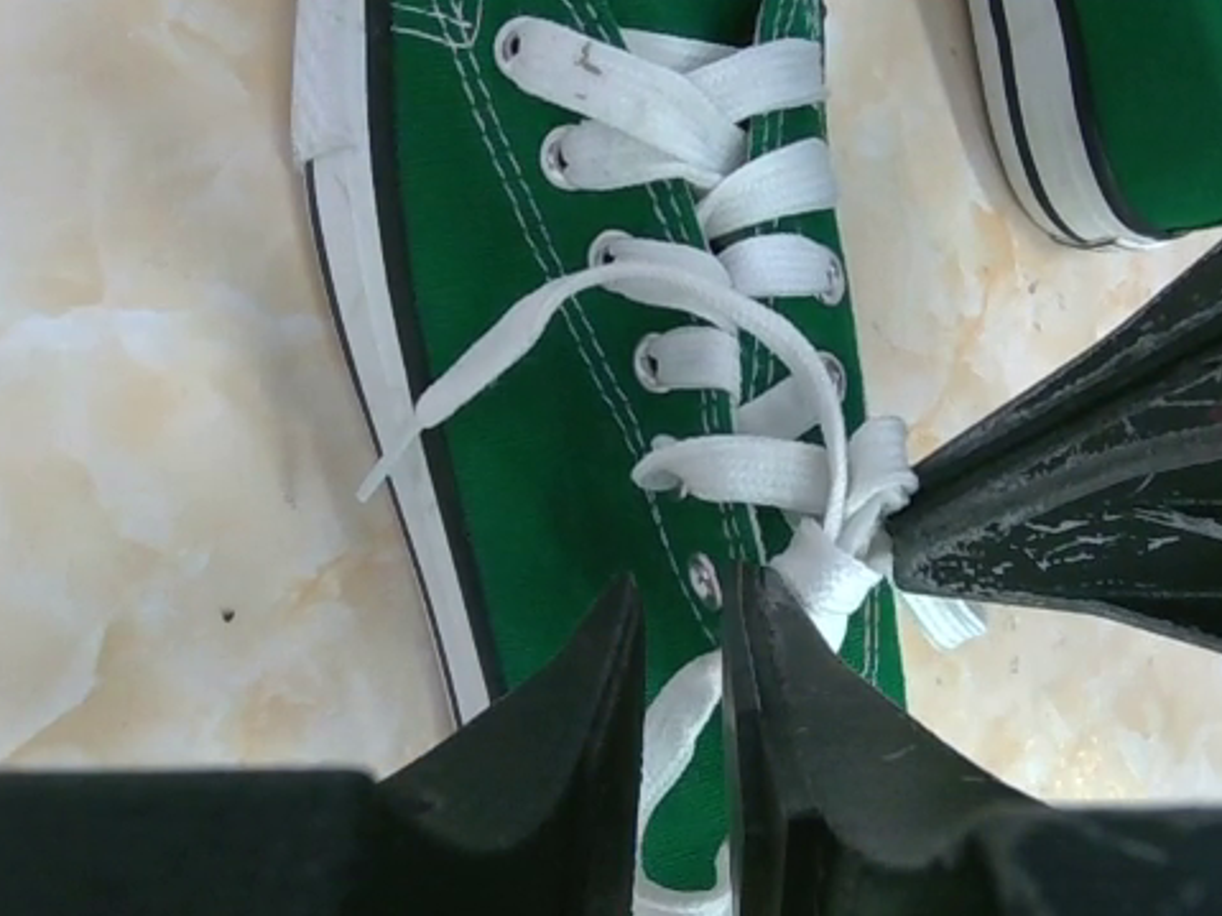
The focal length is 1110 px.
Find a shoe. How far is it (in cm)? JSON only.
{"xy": [554, 121], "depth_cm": 16.7}
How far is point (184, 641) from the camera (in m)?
0.178
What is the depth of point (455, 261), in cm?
17.0
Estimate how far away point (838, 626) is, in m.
0.154
